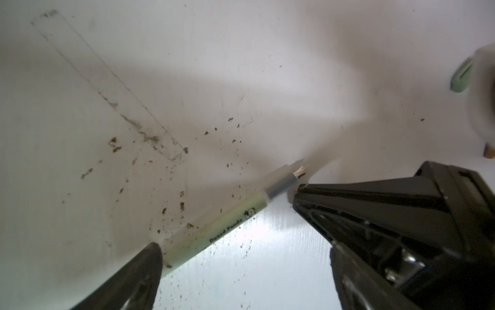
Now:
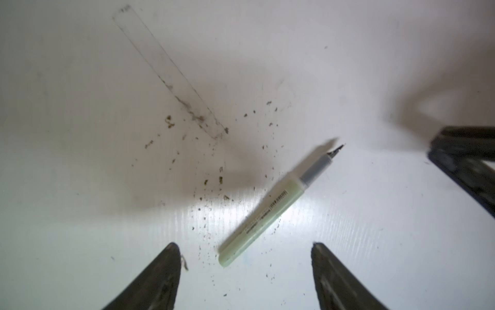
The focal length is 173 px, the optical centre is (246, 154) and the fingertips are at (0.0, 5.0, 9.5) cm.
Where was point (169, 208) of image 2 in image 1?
[117, 250]
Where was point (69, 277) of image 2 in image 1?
out of view
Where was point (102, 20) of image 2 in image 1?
[16, 25]
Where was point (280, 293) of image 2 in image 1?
out of view
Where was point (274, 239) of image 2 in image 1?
[246, 263]
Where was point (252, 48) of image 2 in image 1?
[209, 64]
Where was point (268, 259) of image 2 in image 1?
[242, 287]
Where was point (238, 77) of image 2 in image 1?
[196, 94]
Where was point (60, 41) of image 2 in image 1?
out of view
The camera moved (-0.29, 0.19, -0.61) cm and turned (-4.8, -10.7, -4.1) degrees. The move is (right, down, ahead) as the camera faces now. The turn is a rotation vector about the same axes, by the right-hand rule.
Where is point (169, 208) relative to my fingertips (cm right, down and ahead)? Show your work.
Match in image 1: (117, 250)
Lens distortion: small
With the camera's turn undone = (117, 250) rotated by (4.8, 10.7, 4.1) degrees = (160, 216)
Disparity in x = 160 − 169 = -9 px, too small to triangulate
Depth by eye ≈ 12.0 cm
Right of the camera ≈ -5.4 cm
Down from the camera ≈ 3.5 cm
From the fingertips = (right, down, depth) − fingertips = (-5.4, 3.5, 12.0) − (0.0, 5.0, 9.5) = (-5.4, -1.5, 2.5) cm
If I closed now, would that point be between the fingertips? no
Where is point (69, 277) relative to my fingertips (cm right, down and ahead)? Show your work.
Match in image 1: out of view, so can't triangulate
Depth by eye ≈ 11.8 cm
Right of the camera ≈ -12.2 cm
Down from the camera ≈ 7.9 cm
From the fingertips = (right, down, depth) − fingertips = (-12.2, 7.9, 11.8) − (0.0, 5.0, 9.5) = (-12.2, 2.9, 2.3) cm
If I closed now, would that point be between the fingertips? no
